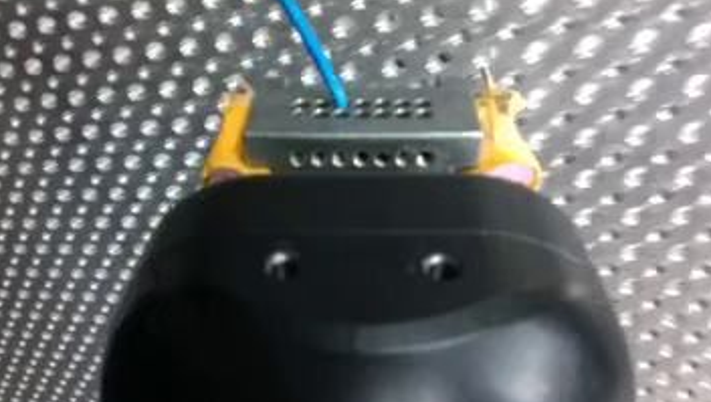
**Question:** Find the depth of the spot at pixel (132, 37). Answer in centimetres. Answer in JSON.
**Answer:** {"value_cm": 30.2}

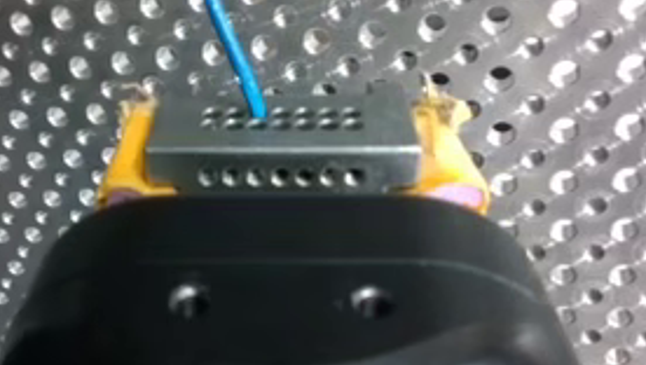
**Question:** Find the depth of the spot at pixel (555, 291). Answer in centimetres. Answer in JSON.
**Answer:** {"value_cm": 28.2}

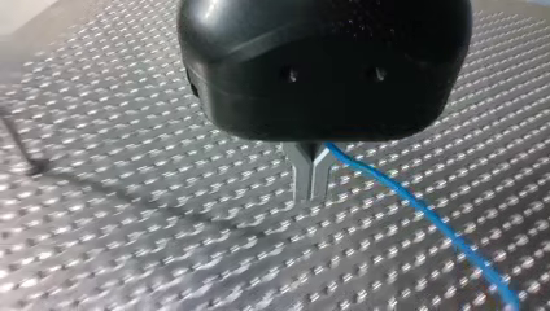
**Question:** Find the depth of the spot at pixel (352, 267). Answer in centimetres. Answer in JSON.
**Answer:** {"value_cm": 27.6}

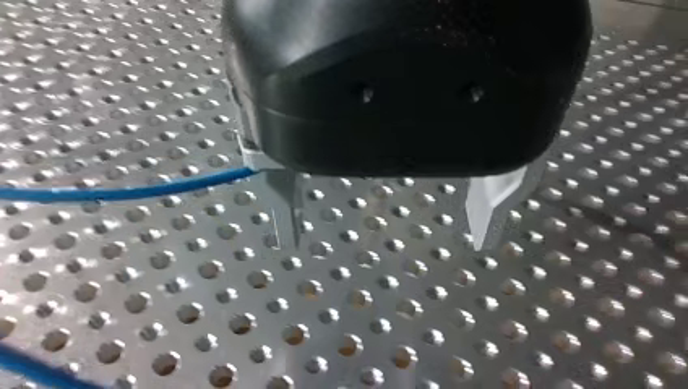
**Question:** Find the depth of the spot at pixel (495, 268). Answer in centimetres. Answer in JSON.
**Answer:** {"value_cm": 20.8}

